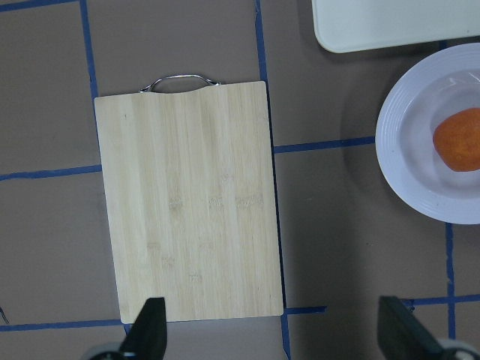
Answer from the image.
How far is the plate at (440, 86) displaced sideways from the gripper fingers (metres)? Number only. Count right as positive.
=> 0.240
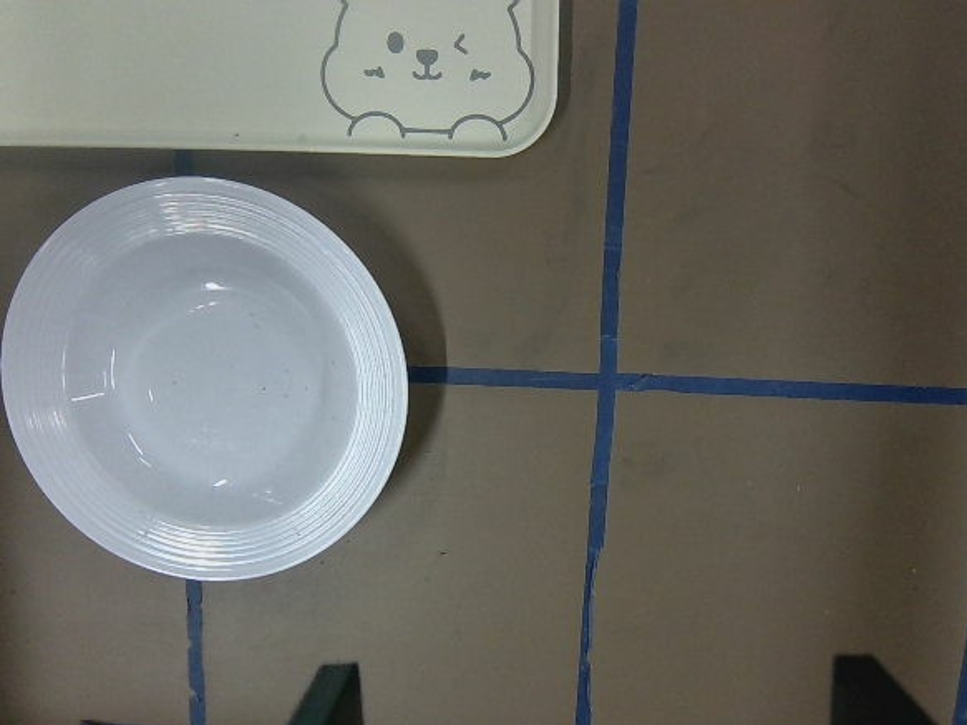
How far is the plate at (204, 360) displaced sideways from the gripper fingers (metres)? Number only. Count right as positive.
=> -0.203
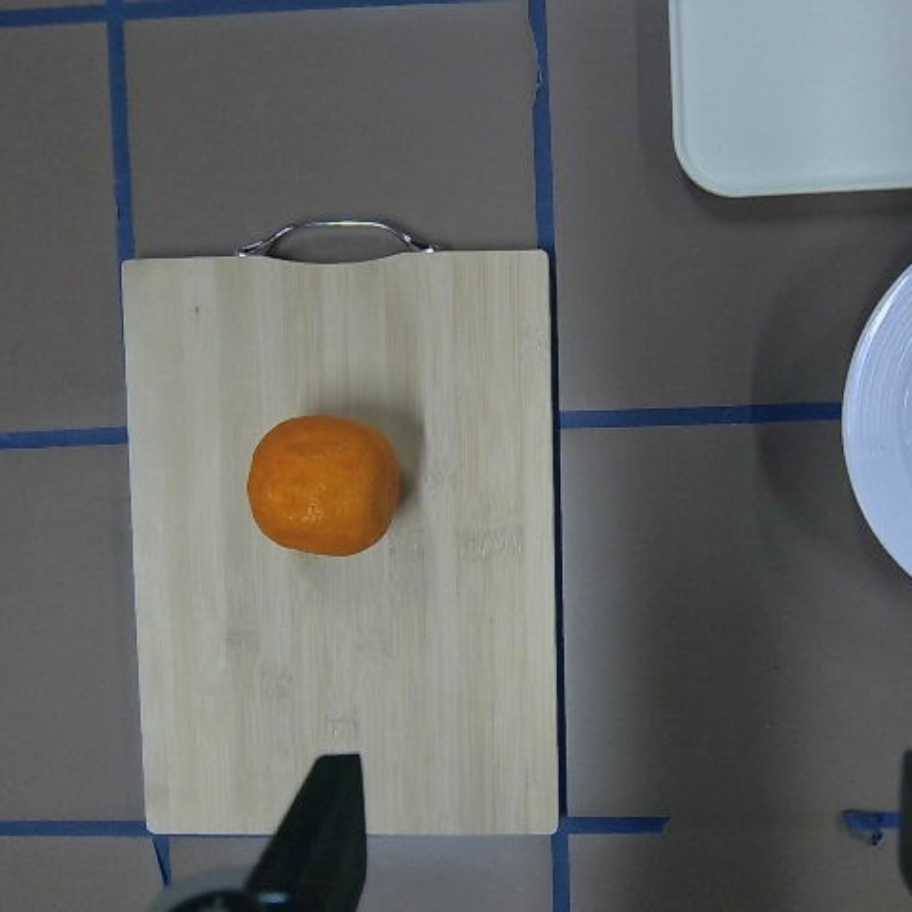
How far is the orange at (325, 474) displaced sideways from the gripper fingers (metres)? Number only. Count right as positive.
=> -0.127
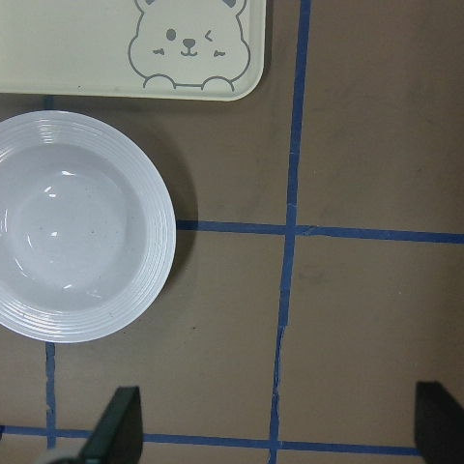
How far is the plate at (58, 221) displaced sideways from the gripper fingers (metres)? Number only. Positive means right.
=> -0.197
